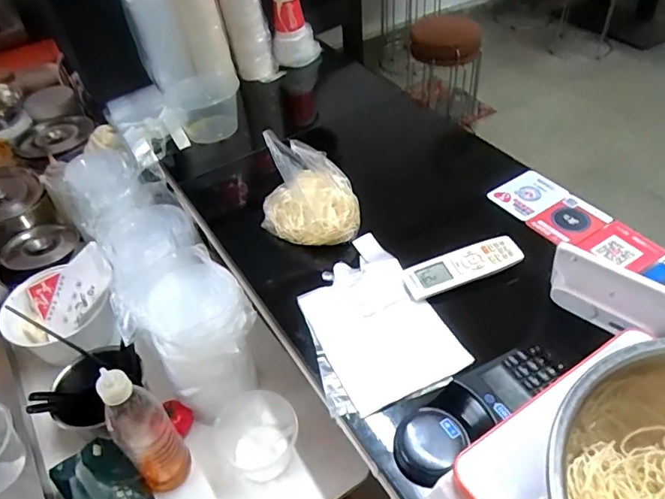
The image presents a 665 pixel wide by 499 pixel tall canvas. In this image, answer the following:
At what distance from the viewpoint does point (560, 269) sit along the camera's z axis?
0.619 metres

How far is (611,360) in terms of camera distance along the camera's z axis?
0.387 meters

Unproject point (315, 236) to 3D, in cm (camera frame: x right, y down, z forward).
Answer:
(-2.4, -1.8, 73.7)

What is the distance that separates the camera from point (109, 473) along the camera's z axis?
65.8 cm

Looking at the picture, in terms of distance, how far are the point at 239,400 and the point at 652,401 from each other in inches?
19.02

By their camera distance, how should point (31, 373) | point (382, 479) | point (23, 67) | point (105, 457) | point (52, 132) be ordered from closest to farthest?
point (382, 479) → point (105, 457) → point (31, 373) → point (52, 132) → point (23, 67)

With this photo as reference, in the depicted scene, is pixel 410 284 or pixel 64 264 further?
pixel 64 264

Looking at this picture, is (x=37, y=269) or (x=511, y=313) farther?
(x=37, y=269)

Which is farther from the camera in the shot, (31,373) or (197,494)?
(31,373)

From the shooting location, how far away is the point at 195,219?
854 millimetres

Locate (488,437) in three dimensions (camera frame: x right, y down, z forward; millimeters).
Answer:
(138, 167, 461)

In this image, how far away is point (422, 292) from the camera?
680mm

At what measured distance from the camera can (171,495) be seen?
676 millimetres

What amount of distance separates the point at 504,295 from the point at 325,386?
0.928 feet

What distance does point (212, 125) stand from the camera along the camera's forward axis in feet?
3.466

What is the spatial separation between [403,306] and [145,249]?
35.0 centimetres

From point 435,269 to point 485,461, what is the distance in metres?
0.287

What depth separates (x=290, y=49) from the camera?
46.54 inches

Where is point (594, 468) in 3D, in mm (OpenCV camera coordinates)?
(198, 166, 396)

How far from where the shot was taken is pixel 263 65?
1155mm

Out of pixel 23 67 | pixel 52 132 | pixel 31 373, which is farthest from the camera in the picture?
pixel 23 67

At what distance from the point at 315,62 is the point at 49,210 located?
2.217 feet

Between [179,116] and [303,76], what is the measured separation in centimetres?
45.3
